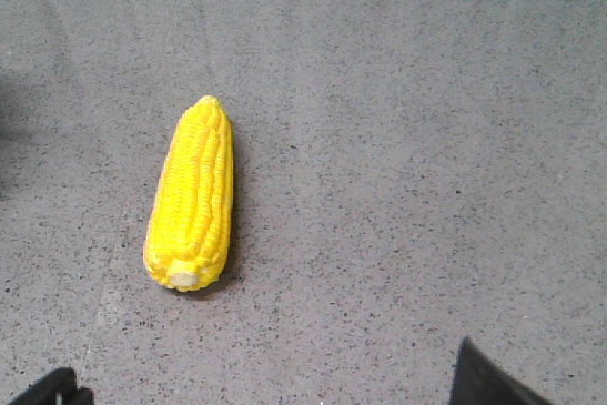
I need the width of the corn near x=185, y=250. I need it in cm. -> 4.7
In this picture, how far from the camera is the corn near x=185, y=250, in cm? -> 31.0
